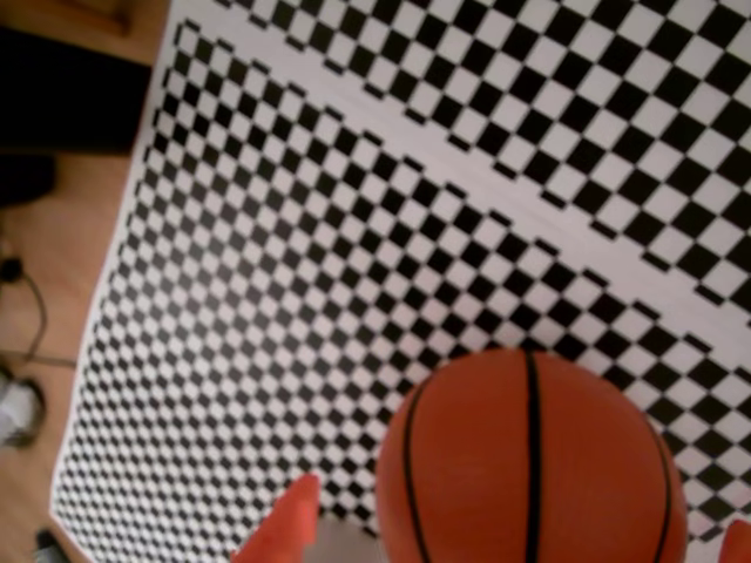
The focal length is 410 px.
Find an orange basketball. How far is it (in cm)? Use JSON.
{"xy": [518, 460], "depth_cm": 6.5}
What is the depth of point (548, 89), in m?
0.092
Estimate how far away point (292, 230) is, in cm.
12.5
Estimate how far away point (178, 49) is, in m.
0.122
